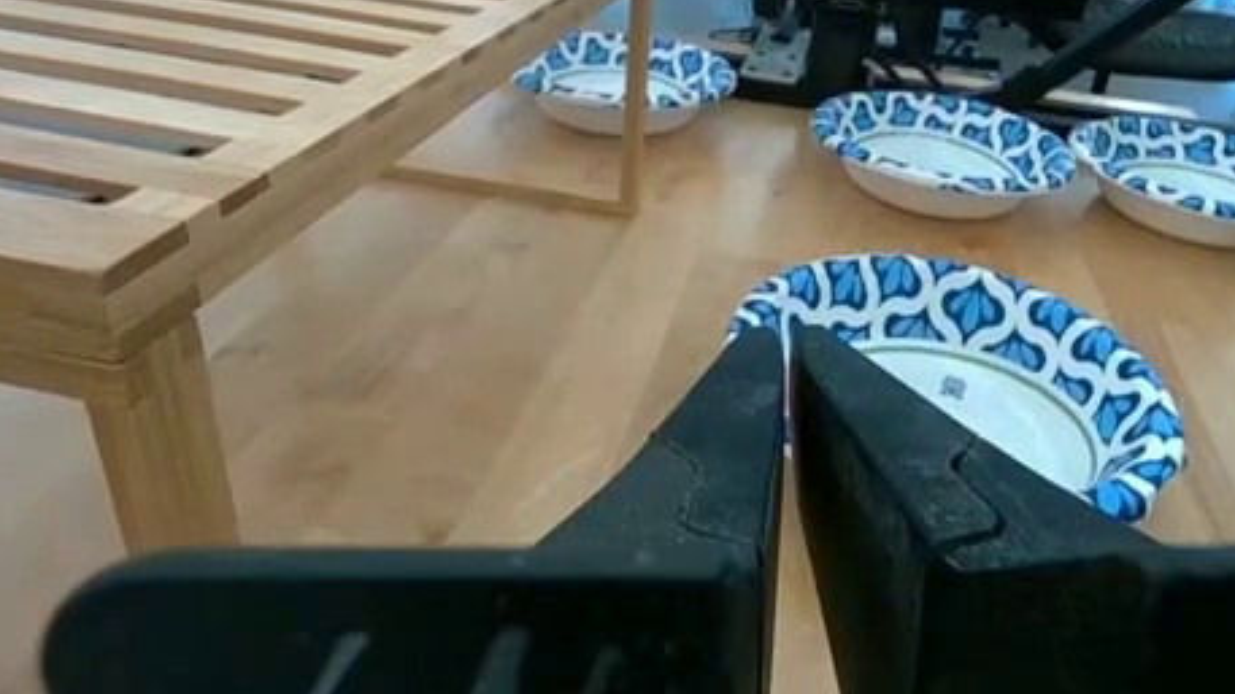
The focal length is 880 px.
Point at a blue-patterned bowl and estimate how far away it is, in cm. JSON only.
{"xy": [1022, 368], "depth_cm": 40.8}
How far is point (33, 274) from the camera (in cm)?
14.3
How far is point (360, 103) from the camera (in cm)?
21.8
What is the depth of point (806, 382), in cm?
8.9
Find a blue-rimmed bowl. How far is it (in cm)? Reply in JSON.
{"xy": [958, 155], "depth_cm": 66.3}
